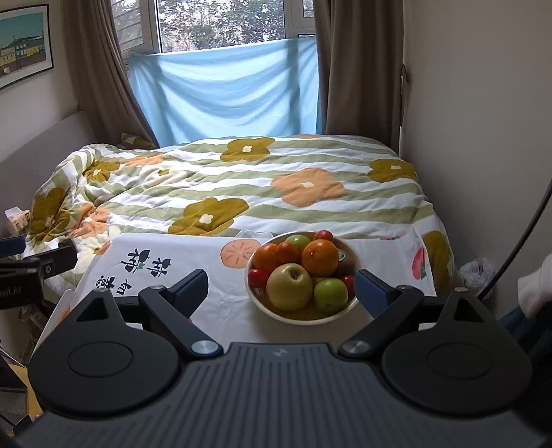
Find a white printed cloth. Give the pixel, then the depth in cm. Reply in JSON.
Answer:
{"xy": [221, 303], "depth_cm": 41.0}

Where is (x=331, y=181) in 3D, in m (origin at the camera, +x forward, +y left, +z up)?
(1.042, -0.218, 0.124)

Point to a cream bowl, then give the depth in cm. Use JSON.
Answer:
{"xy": [266, 307], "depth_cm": 37.4}

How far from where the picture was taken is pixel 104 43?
113.1 centimetres

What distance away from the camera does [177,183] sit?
113.6 centimetres

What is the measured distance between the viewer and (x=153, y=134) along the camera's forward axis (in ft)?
5.596

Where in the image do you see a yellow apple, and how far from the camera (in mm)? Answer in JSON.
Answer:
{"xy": [289, 286], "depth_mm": 362}

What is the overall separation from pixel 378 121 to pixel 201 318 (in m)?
1.519

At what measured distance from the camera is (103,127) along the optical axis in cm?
154.1

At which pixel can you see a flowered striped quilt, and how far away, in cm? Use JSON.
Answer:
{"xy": [259, 183], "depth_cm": 106.6}

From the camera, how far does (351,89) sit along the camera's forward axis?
135.7 centimetres

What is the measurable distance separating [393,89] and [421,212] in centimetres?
89.6

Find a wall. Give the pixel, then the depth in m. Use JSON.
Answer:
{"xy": [483, 138], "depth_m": 0.680}

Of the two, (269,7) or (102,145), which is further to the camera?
(102,145)

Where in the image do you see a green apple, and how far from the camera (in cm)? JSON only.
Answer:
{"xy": [330, 295], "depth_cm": 35.7}

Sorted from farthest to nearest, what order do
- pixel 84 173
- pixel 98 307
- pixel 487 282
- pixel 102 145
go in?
1. pixel 102 145
2. pixel 84 173
3. pixel 487 282
4. pixel 98 307

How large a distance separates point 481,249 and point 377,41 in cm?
122.0

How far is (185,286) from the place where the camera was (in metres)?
0.103

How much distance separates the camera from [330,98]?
1417mm

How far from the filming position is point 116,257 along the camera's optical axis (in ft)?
1.646

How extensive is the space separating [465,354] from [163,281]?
19.61 inches

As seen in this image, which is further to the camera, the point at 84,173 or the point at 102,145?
the point at 102,145

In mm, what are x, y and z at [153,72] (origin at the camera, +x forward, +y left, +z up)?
(1450, 877, 971)
